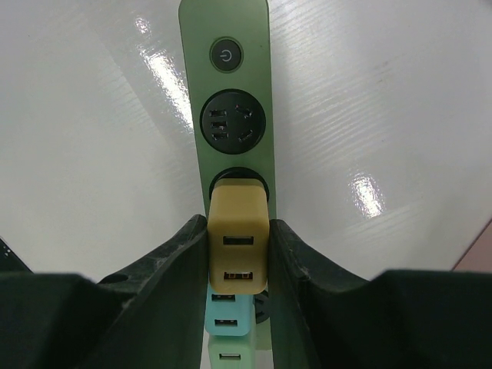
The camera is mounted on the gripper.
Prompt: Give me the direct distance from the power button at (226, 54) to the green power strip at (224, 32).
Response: 1.0 cm.

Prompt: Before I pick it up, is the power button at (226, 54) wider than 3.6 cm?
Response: No.

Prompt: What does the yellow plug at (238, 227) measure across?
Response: 2.5 cm.

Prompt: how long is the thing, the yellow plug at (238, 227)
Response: 5.5 cm.

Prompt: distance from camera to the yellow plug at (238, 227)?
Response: 12.3 cm.

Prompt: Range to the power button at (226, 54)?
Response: 15.3 cm.

